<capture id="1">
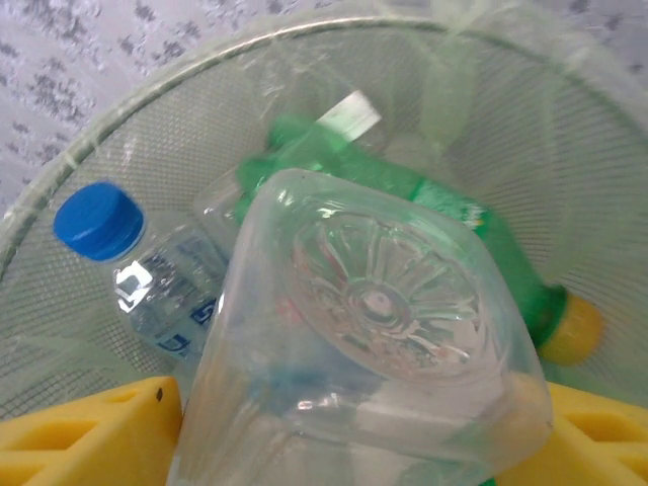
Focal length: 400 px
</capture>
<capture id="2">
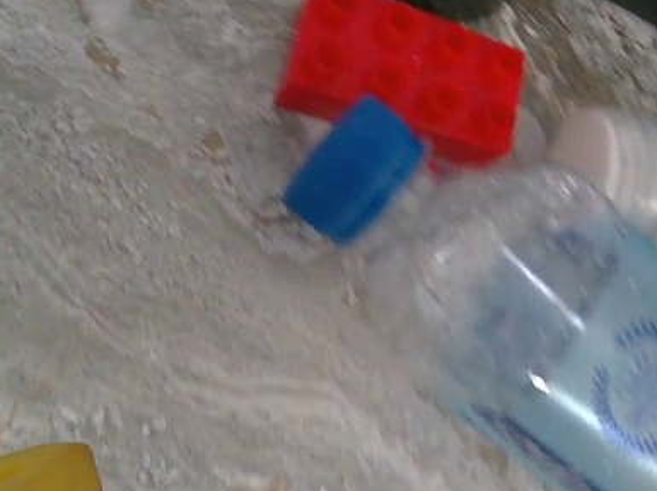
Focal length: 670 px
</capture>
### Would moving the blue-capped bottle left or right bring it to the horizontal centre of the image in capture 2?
left

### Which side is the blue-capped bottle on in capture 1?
left

